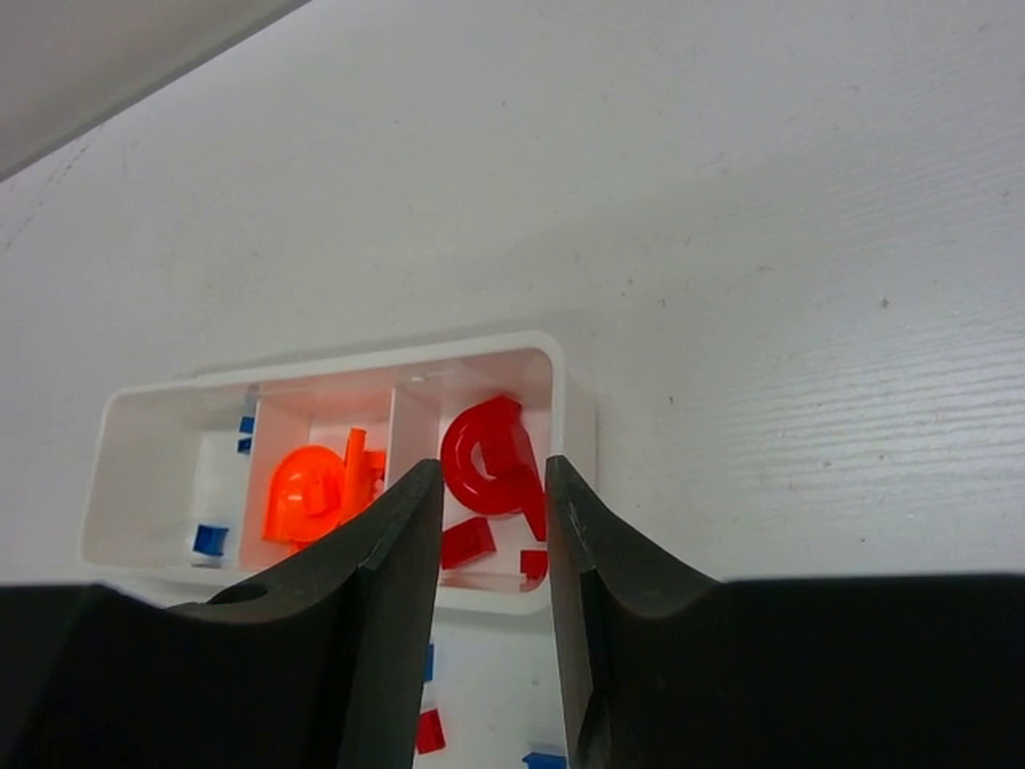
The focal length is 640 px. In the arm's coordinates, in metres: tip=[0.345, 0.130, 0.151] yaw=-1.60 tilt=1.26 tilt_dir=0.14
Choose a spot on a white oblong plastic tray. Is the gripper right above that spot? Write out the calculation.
White oblong plastic tray: at (172, 473)
Where the gripper would land: (653, 528)
Error right in the image ≈ -0.285 m
Error up in the image ≈ 0.050 m
Image right, in the arm's axes = (cos(yaw), sin(yaw)) = (cos(-1.60), sin(-1.60)) = (-0.029, -1.000)
Image up, in the arm's axes = (-sin(yaw), cos(yaw)) = (1.000, -0.029)
Move = error right × image right + error up × image up = -0.285 × (-0.029, -1.000) + 0.050 × (1.000, -0.029) = (0.058, 0.284) m
Target = tip + move = (0.345, 0.130) + (0.058, 0.284) = (0.403, 0.414) m
Length of the move = √(0.058² + 0.284²) = 0.290 m
Lined up (within 0.02 m)? 0.290 ≥ 0.02, so no
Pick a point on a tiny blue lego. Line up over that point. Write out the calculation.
Tiny blue lego: at (209, 543)
Where the gripper would land: (653, 528)
Error right in the image ≈ -0.256 m
Error up in the image ≈ 0.008 m (as if seen from straight overhead; perspective puts the point's pixel below the landing spot)
Image right, in the arm's axes = (cos(yaw), sin(yaw)) = (cos(-1.60), sin(-1.60)) = (-0.029, -1.000)
Image up, in the arm's axes = (-sin(yaw), cos(yaw)) = (1.000, -0.029)
Move = error right × image right + error up × image up = -0.256 × (-0.029, -1.000) + 0.008 × (1.000, -0.029) = (0.015, 0.256) m
Target = tip + move = (0.345, 0.130) + (0.015, 0.256) = (0.360, 0.386) m
Length of the move = √(0.015² + 0.256²) = 0.256 m
Lined up before the move (within 0.02 m)? 0.256 ≥ 0.02, so no
